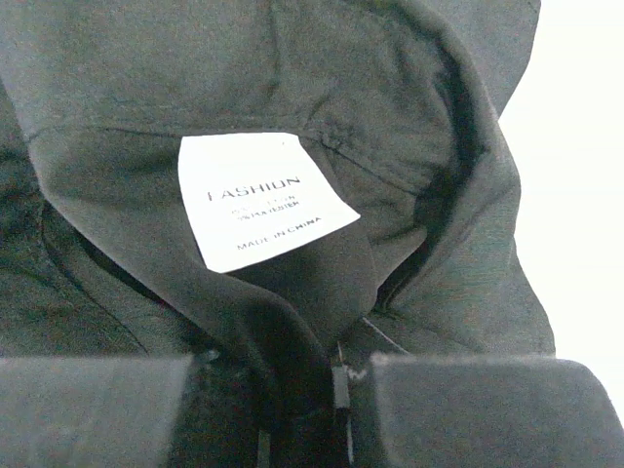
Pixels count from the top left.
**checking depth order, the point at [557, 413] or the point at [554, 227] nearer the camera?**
point at [557, 413]

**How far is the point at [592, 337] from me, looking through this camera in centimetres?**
29.4

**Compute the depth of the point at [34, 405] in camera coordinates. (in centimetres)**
3.2

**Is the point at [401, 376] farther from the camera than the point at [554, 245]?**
no

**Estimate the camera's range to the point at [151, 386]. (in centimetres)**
3.3

